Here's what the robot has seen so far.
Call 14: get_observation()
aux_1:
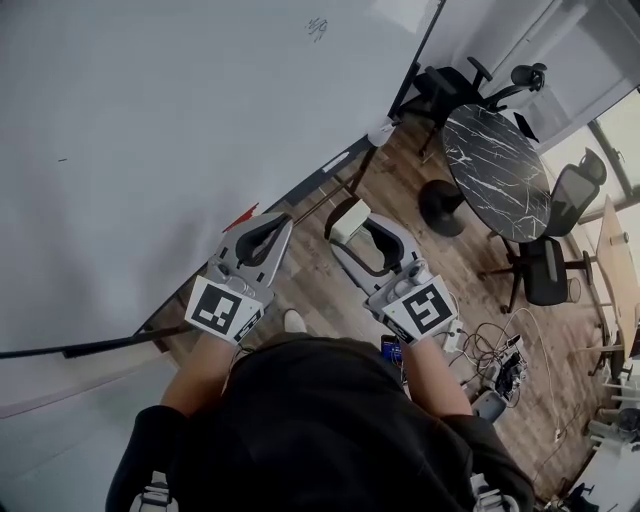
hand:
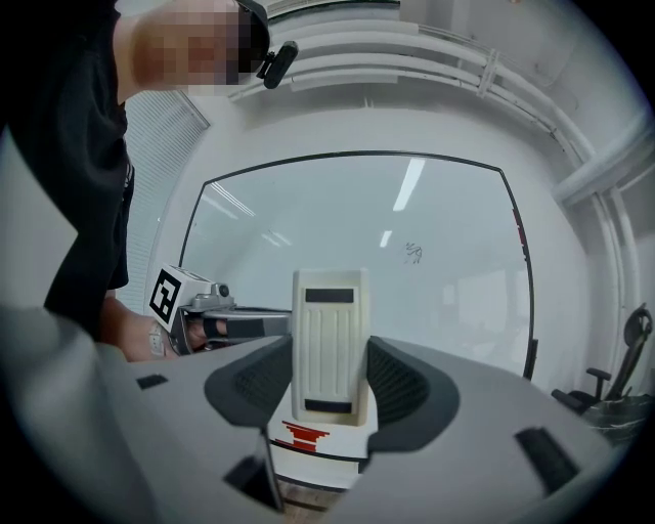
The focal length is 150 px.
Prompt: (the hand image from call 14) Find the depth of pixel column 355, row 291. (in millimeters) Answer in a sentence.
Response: Pixel column 355, row 291 has a depth from the camera of 120 millimeters.

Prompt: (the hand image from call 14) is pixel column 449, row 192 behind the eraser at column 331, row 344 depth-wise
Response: yes

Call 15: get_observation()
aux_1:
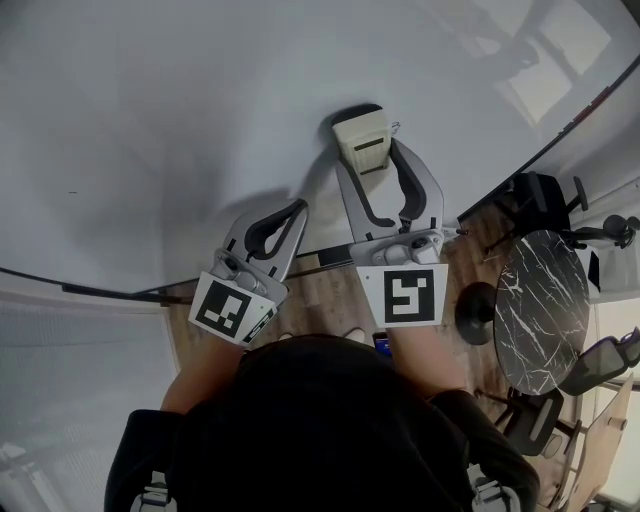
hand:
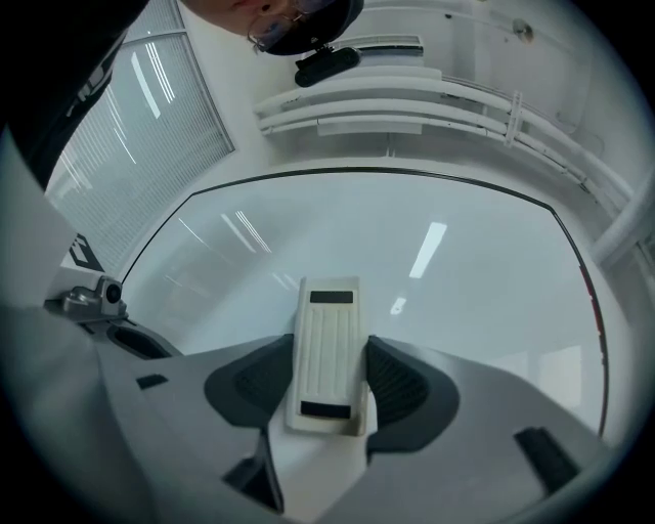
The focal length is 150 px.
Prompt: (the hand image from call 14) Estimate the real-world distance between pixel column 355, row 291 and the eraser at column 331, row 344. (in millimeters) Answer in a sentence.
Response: The direct distance between pixel column 355, row 291 and the eraser at column 331, row 344 works out to 45 millimeters.

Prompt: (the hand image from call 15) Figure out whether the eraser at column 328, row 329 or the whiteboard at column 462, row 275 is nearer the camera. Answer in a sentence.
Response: Between the whiteboard at column 462, row 275 and the eraser at column 328, row 329, the one more in the foreground is the eraser.

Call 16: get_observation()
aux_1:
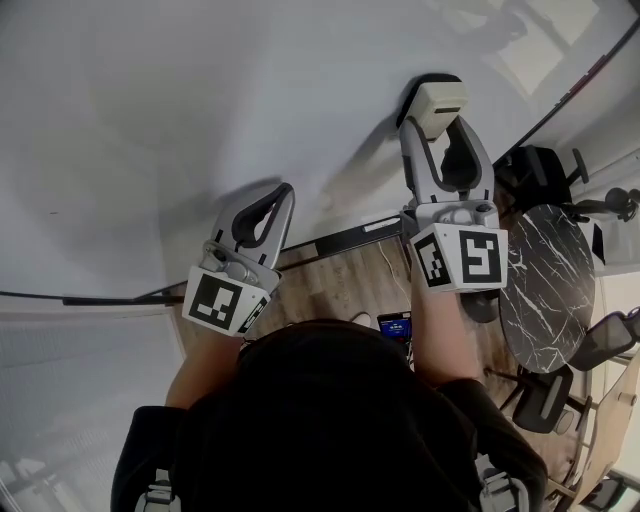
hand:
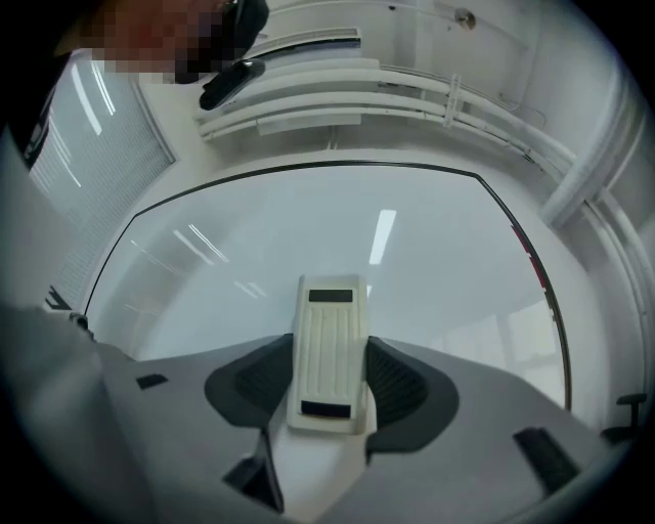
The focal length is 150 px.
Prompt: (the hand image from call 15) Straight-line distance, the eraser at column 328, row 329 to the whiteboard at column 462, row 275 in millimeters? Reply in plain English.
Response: Straight-line distance, the eraser at column 328, row 329 to the whiteboard at column 462, row 275: 158 millimeters.

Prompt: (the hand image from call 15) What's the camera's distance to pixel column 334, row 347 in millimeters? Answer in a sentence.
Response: Pixel column 334, row 347 sits 94 millimeters from the camera.

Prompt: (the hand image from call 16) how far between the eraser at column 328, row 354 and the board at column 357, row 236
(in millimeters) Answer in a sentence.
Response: From the eraser at column 328, row 354 to the board at column 357, row 236 it is 135 millimeters.

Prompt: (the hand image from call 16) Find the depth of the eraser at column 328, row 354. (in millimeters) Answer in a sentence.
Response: The picture puts the eraser at column 328, row 354 at a depth of 94 millimeters.

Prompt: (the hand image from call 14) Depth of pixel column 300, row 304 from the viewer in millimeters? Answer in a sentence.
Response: The estimated depth of pixel column 300, row 304 from the camera is 119 millimeters.

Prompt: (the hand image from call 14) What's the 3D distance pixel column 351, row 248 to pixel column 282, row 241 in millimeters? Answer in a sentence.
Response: The actual distance between pixel column 351, row 248 and pixel column 282, row 241 is close to 188 millimeters.

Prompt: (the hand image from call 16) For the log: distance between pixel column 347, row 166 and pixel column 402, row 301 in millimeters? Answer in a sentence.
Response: The distance separating pixel column 347, row 166 and pixel column 402, row 301 is roughly 275 millimeters.

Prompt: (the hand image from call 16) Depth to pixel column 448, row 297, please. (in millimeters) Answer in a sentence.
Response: The picture puts pixel column 448, row 297 at a depth of 135 millimeters.

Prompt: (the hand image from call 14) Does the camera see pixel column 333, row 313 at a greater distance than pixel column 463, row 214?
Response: no

